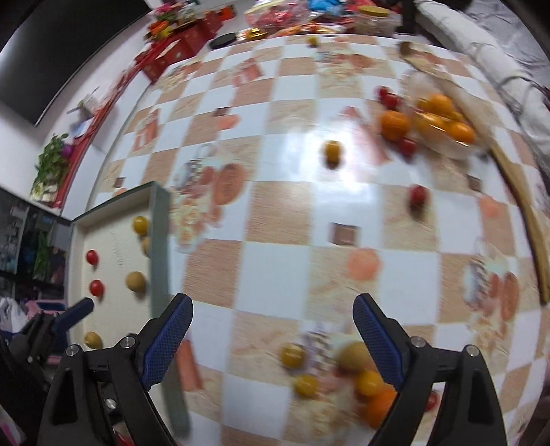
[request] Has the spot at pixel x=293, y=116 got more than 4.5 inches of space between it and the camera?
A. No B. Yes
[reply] B
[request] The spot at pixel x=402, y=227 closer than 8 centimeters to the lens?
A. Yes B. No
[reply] B
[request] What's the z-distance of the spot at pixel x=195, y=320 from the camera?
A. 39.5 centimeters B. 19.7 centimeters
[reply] B
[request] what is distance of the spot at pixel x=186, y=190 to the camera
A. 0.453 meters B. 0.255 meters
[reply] B
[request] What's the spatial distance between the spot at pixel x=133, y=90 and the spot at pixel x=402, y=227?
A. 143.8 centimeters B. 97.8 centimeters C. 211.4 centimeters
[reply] C
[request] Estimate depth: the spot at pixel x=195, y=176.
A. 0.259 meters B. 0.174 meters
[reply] A
